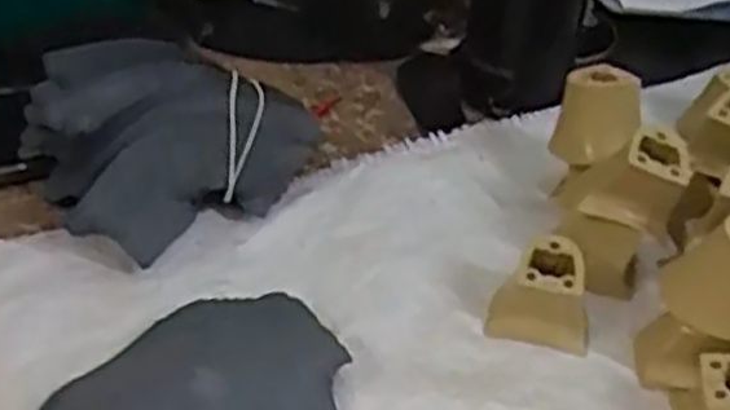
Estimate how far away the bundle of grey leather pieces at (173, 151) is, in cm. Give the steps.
Edges: (30, 91), (276, 202)
True size ≈ 13.4 cm
Size in pixels = sqrt((276 - 30)^2 + (202 - 91)^2) = 270 px
Focal length ≈ 1000 px
Depth = focal length * true size / size in pixels = 1000 * 13.4 / 270 = 49.6 cm
